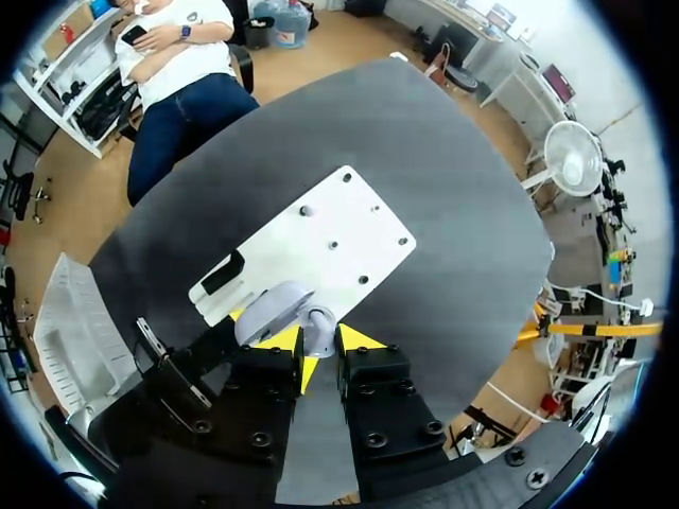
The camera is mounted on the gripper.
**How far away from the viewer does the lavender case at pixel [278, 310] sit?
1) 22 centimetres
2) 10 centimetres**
2)

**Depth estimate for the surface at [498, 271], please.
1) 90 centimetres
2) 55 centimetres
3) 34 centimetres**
3)

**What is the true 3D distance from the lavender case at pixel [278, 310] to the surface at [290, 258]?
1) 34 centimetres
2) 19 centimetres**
2)

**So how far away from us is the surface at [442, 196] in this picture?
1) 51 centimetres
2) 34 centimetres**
2)

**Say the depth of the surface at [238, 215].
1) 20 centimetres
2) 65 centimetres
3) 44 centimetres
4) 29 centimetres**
4)

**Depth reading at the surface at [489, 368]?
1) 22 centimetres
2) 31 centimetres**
2)

